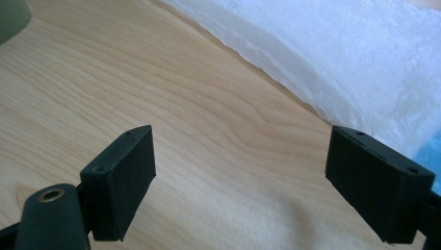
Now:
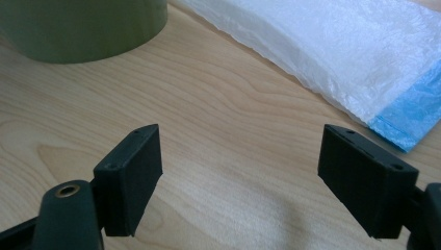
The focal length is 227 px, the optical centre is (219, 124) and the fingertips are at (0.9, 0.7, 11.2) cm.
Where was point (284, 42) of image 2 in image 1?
[299, 64]
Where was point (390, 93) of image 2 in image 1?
[424, 128]
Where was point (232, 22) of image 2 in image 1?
[239, 38]
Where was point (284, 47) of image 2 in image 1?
[299, 70]
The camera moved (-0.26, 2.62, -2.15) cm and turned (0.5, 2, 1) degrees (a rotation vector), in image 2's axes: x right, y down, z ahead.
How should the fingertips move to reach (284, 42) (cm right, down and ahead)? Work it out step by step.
Match in image 1: (299, 64)
Lens distortion: small
Corrected for the turn = (299, 64) rotated by (-0.5, -2, -1) degrees = (289, 65)
Shift in y = 65 - 42 = 23 px
Pixels from centre = 65 - 124 = -59 px
Depth = (focal length * move down - pixels from centre * move ahead) / shift = (227 * 2.62 - (-59) * (-2.15)) / 23 = (594.74 - 126.85) / 23 = 467.89 / 23 = 20.3 cm
Right of the camera = (x - centre x) * depth / focal length = (284 - 219) * 20.3 / 227 = 5.8 cm
Down from the camera = (y - centre y) * depth / focal length = (42 - 124) * 20.3 / 227 = -7.3 cm
From the fingertips = (right, down, depth) - fingertips = (5.8, -7.3, 20.3) - (0.9, 0.7, 11.2) = (4.9, -8.0, 9.1) cm
Between the fingers? no
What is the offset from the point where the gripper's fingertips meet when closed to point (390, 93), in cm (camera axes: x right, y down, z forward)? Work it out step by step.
Match in image 1: (424, 128)
Lens distortion: small
Corrected for the turn = (424, 128) rotated by (-0.5, -2, -1) degrees = (410, 126)
Shift in y = 126 - 93 = 33 px
Pixels from centre = 126 - 124 = 2 px
Depth = (focal length * move down - pixels from centre * move ahead) / shift = (227 * 2.62 - 2 * (-2.15)) / 33 = (594.74 - (-4.3)) / 33 = 599.04 / 33 = 18.2 cm
Right of the camera = (x - centre x) * depth / focal length = (390 - 219) * 18.2 / 227 = 13.7 cm
Down from the camera = (y - centre y) * depth / focal length = (93 - 124) * 18.2 / 227 = -2.5 cm
From the fingertips = (right, down, depth) - fingertips = (13.7, -2.5, 18.2) - (0.9, 0.7, 11.2) = (12.8, -3.2, 7.0) cm
Between the fingers? no
